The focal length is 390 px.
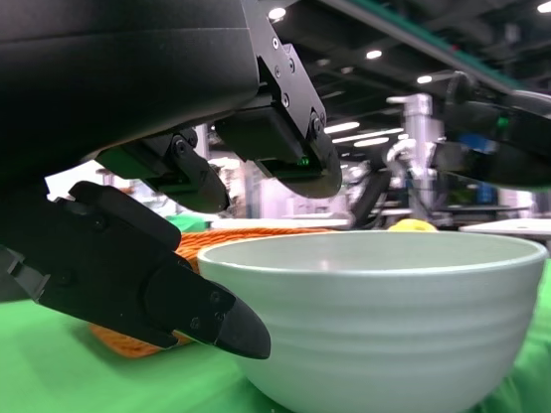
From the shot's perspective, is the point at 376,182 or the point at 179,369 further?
the point at 376,182

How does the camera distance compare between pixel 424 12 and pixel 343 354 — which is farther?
pixel 424 12

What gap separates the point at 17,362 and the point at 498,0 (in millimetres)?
5516

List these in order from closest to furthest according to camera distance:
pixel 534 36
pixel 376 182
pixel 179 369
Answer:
pixel 179 369 → pixel 376 182 → pixel 534 36

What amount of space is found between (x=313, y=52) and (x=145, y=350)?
5545 millimetres

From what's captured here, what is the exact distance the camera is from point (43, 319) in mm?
429

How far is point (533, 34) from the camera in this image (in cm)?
549.8

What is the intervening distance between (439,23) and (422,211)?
3247 mm

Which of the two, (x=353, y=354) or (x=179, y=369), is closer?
(x=353, y=354)

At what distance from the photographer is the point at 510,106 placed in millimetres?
324

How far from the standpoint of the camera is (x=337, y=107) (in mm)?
6719

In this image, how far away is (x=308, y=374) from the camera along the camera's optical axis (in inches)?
6.89

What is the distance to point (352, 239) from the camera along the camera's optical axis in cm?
34.3

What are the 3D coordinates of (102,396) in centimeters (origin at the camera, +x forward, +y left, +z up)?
(25.8, 11.6, -12.8)

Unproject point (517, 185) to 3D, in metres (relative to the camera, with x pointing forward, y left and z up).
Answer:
(0.353, -0.220, 0.019)

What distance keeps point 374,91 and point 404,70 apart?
682 millimetres

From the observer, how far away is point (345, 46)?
5172 mm

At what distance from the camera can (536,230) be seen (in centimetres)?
141.8

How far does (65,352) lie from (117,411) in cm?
12.9

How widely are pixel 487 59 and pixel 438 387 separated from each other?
6.895m

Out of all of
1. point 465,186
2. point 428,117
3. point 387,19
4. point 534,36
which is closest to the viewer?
point 428,117

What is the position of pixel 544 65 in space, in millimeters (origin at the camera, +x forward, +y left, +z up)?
(6141, -4272, 2250)

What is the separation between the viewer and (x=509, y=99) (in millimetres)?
328
